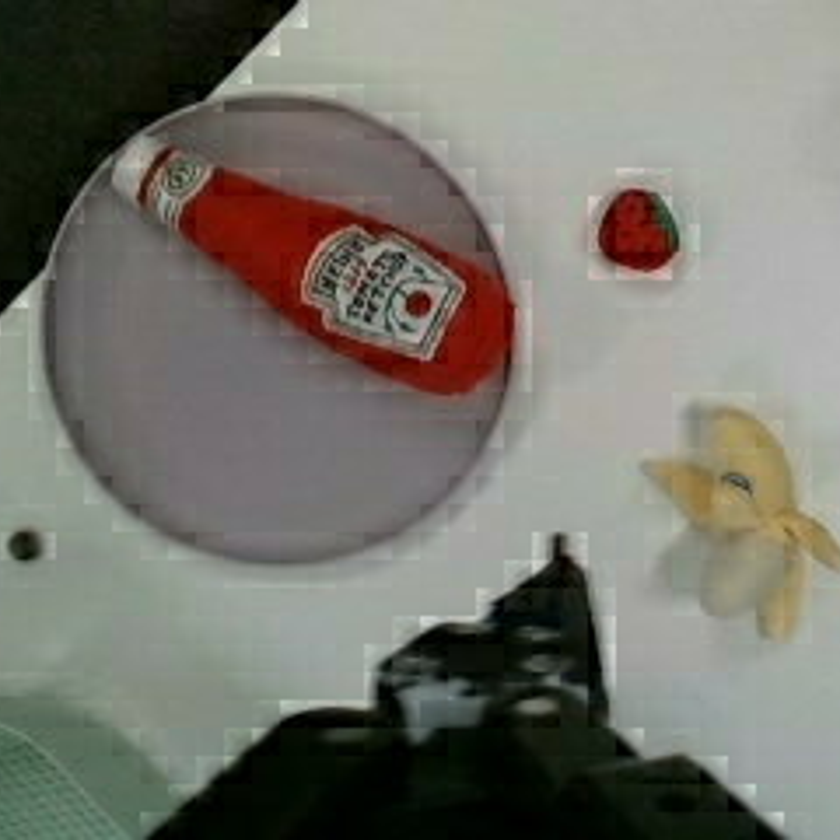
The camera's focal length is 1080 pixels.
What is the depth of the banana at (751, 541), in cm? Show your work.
True size ≈ 11.3 cm
Edge pixels: (690, 436), (796, 617)
Apparent size = √((796 − 690)² + (617 − 436)²) = 210 px
Depth = focal length × true size ÷ apparent size = 1080 × 11.3 ÷ 210 = 58.1 cm
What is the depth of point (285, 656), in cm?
57.4
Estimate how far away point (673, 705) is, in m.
0.577
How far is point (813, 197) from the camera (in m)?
0.581
